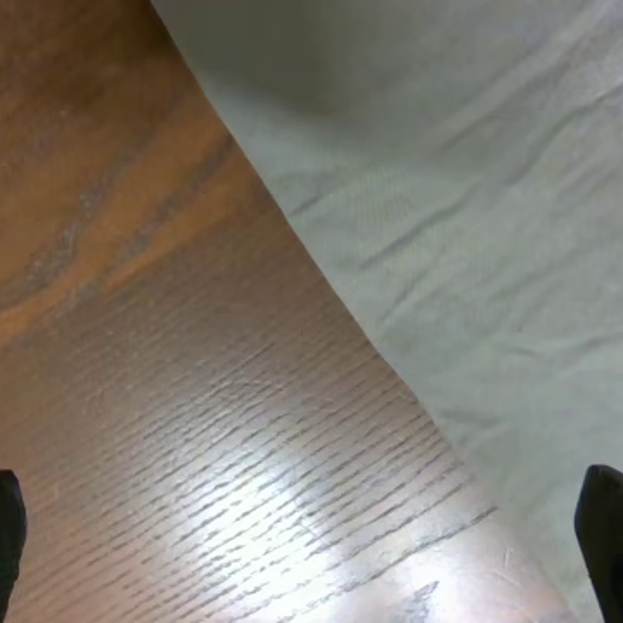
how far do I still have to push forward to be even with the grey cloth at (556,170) Around 123 millimeters.
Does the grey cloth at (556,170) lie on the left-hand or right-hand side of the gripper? Right.
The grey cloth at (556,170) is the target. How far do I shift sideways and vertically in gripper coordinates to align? 88 millimeters to the right, 35 millimeters up.
